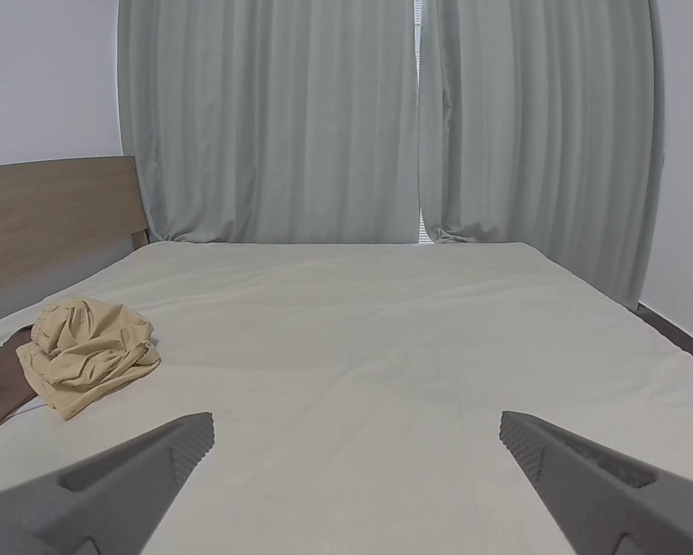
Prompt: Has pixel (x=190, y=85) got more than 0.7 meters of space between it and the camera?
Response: Yes.

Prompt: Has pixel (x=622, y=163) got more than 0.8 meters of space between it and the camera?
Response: Yes.

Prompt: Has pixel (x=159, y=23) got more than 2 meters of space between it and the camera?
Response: No.

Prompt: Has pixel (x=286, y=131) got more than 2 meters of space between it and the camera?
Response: No.

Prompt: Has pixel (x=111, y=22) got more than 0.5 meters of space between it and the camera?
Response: Yes.

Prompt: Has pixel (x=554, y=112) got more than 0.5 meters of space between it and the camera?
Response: Yes.

